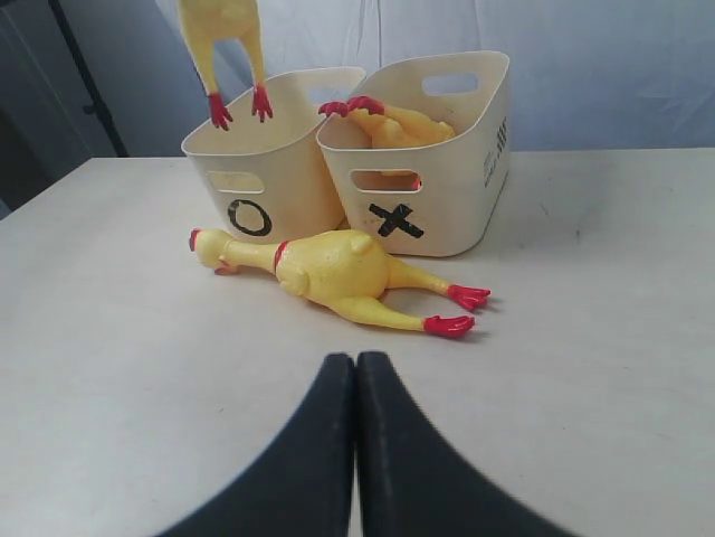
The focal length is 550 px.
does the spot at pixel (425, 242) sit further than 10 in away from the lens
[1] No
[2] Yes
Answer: 2
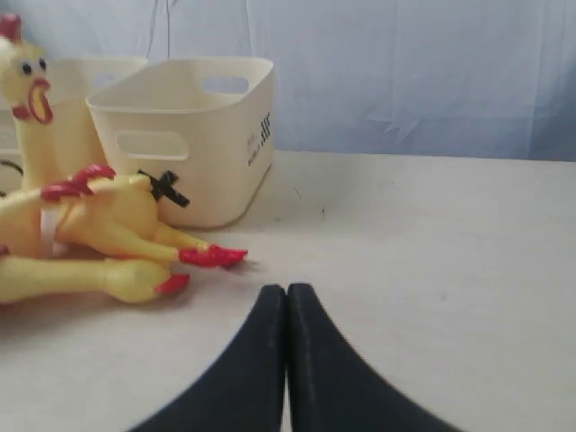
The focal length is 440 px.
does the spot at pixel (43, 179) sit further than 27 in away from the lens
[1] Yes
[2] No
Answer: 2
